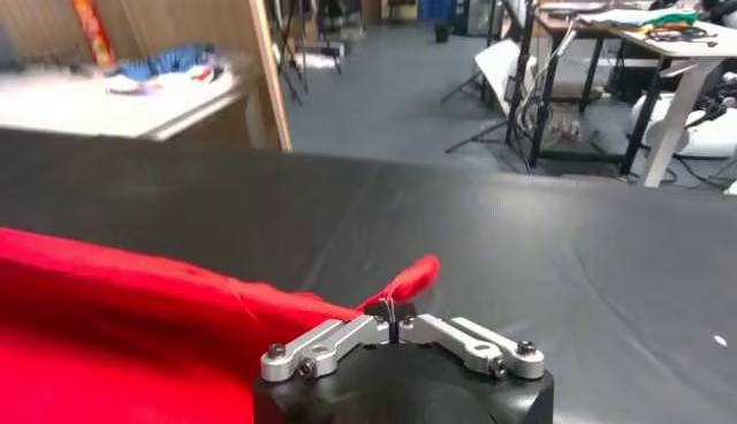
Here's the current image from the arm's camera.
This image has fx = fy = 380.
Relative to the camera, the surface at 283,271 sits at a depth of 39.0 centimeters.
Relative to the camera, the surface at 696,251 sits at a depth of 38.4 centimeters.
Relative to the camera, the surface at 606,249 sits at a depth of 39.4 centimeters.
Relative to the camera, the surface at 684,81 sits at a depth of 123.6 centimeters.
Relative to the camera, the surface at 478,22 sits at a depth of 536.5 centimeters.
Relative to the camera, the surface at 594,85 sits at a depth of 324.2 centimeters.
